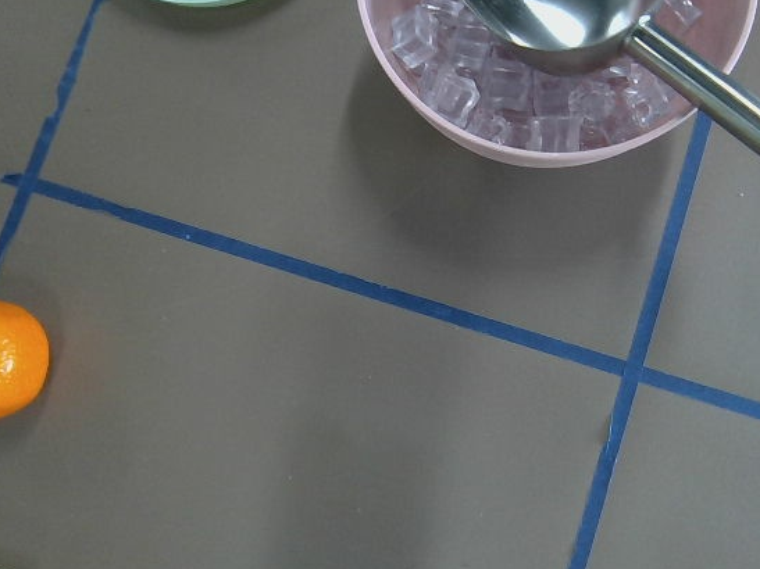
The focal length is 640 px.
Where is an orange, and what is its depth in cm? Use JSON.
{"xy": [18, 335], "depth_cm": 36.9}
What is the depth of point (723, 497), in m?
0.379
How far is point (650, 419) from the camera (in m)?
0.386
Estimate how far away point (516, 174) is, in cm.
40.6
